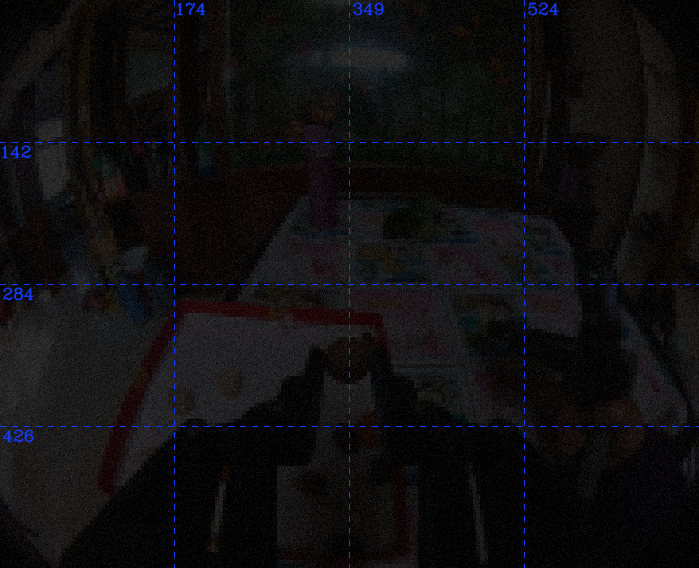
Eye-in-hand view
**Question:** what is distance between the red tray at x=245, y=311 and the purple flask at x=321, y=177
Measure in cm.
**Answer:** around 33.3 centimetres

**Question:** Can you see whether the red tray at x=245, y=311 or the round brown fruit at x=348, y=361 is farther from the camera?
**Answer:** the red tray

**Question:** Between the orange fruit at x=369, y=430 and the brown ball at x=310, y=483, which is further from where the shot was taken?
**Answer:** the orange fruit

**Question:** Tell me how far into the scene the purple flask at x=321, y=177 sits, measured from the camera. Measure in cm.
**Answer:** around 51.8 centimetres

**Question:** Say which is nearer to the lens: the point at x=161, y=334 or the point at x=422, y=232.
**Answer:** the point at x=161, y=334

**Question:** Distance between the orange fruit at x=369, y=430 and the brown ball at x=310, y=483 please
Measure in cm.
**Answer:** around 6.7 centimetres

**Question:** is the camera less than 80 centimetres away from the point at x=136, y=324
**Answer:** no

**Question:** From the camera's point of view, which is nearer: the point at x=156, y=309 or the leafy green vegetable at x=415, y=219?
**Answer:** the leafy green vegetable at x=415, y=219

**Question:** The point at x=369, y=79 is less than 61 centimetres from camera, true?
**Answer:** no

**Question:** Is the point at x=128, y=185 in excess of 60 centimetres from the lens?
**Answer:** yes

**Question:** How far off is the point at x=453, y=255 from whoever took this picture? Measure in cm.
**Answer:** around 49.3 centimetres

